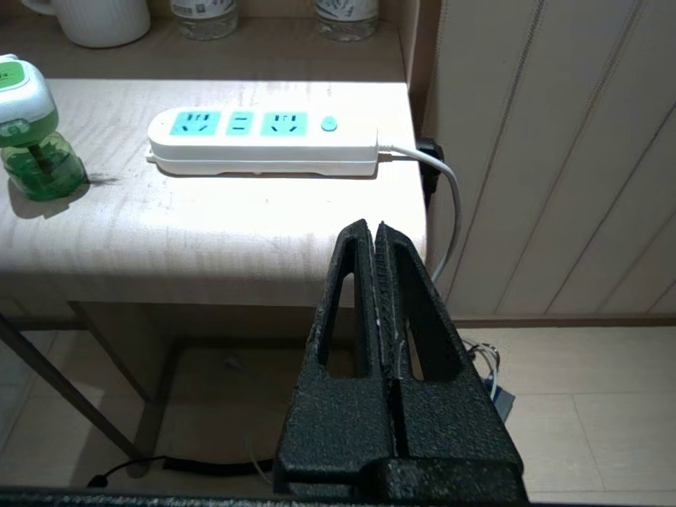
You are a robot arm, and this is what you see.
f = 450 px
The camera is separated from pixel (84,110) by 39.0 cm.
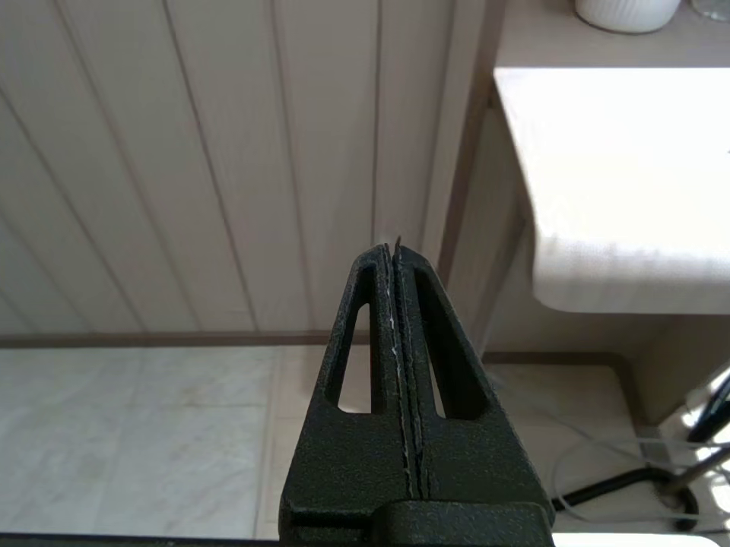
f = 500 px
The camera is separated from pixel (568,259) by 34.4 cm.
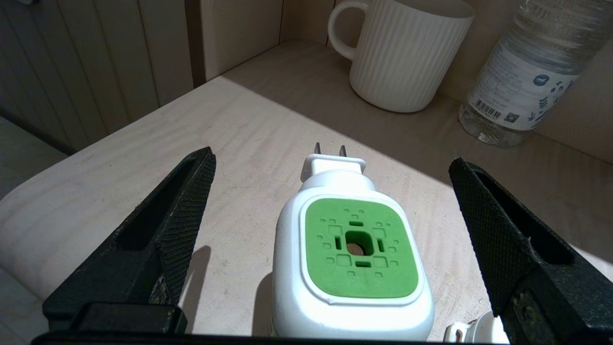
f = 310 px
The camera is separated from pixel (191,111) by 25.8 cm.
